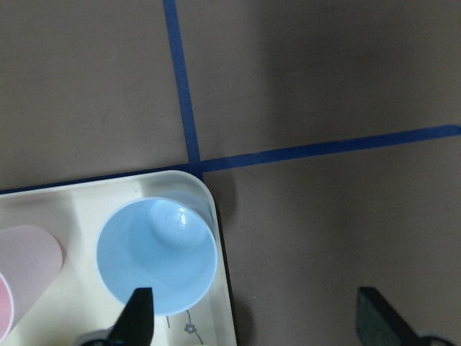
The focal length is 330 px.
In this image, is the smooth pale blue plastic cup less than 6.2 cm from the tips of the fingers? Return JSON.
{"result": false}
